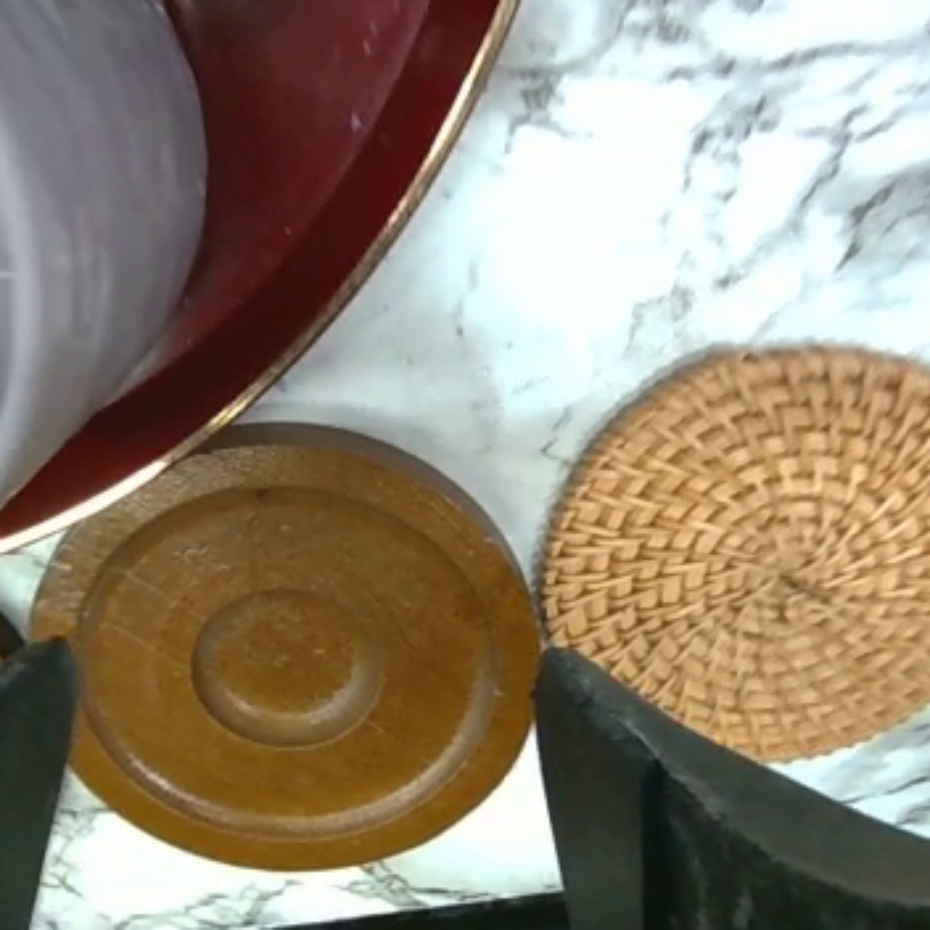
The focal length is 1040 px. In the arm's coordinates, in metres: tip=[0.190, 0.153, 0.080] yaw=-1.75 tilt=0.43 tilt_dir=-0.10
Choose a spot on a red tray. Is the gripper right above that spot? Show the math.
Red tray: at (339, 77)
Spot straight below the gripper: (326, 507)
Offset right in the image ≈ 0.004 m
Offset up in the image ≈ 0.077 m
Image right, in the arm's axes = (cos(yaw), sin(yaw)) = (cos(-1.75), sin(-1.75)) = (-0.178, -0.984)
Image up, in the arm's axes = (-sin(yaw), cos(yaw)) = (0.984, -0.178)
Move = offset right × image right + offset up × image up = 0.004 × (-0.178, -0.984) + 0.077 × (0.984, -0.178) = (0.075, -0.018) m
Goal = tip + move = (0.190, 0.153) + (0.075, -0.018) = (0.265, 0.135) m
Distance to move = √(0.075² + (-0.018)²) = 0.077 m
Lined up (within 0.02 m)? 0.077 ≥ 0.02, so no
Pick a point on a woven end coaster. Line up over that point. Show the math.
Woven end coaster: at (786, 548)
Spot straight below the gripper: (326, 507)
Offset right in the image ≈ 0.094 m
Offset up in the image ≈ -0.012 m
Image right, in the arm's axes = (cos(yaw), sin(yaw)) = (cos(-1.75), sin(-1.75)) = (-0.178, -0.984)
Image up, in the arm's axes = (-sin(yaw), cos(yaw)) = (0.984, -0.178)
Move = offset right × image right + offset up × image up = 0.094 × (-0.178, -0.984) + (-0.012) × (0.984, -0.178) = (-0.029, -0.090) m
Goal = tip + move = (0.190, 0.153) + (-0.029, -0.090) = (0.161, 0.063) m
Distance to move = √((-0.029)² + (-0.090)²) = 0.095 m
Lined up before the move (within 0.02 m)? 0.095 ≥ 0.02, so no
